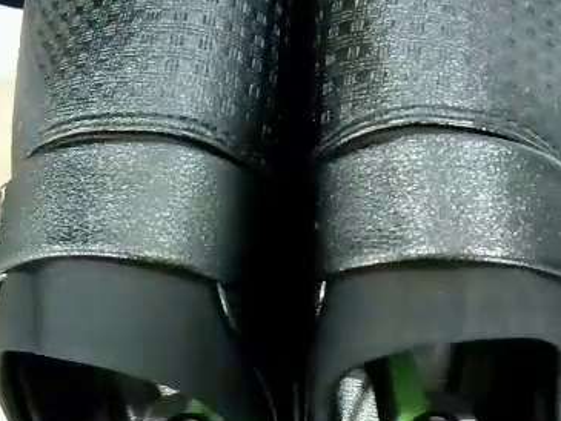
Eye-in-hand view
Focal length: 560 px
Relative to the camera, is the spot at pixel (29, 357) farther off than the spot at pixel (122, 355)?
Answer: yes
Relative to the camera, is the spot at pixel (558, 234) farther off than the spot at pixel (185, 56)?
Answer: no
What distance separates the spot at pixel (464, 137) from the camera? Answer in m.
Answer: around 0.091 m
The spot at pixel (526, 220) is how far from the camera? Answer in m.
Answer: around 0.084 m
